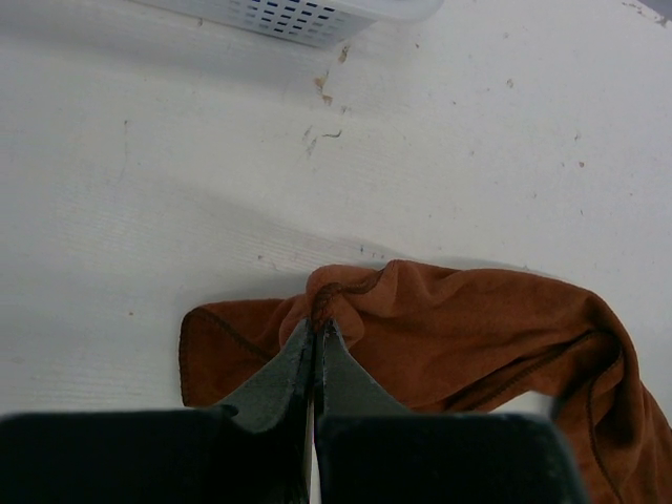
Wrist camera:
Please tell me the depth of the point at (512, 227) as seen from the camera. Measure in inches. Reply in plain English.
The camera is separated from the point at (512, 227) by 14.3 in.
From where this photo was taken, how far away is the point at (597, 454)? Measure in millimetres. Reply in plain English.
From the lens, the point at (597, 454) is about 350 mm away.
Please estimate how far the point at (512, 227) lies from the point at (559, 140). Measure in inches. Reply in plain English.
The segment joining the point at (512, 227) and the point at (559, 140) has a length of 4.2 in.
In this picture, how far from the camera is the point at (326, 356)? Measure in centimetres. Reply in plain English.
Relative to the camera, the point at (326, 356) sits at a depth of 10.4 cm.
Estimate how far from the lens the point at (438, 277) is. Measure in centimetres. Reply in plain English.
The distance between the lens and the point at (438, 277) is 31.7 cm.
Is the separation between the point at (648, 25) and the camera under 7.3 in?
nope
